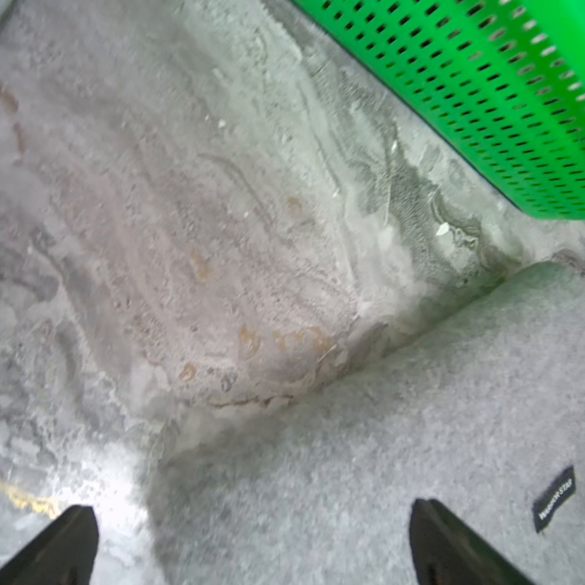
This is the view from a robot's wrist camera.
axial distance tip to the grey cloth at (280, 507): 29 mm
the basket at (515, 74) offset from gripper (L/R): 114 mm right
Up/down to aim the gripper at the basket at (515, 74) (camera frame): Up
the grey cloth at (280, 507) L/R of the gripper: Right
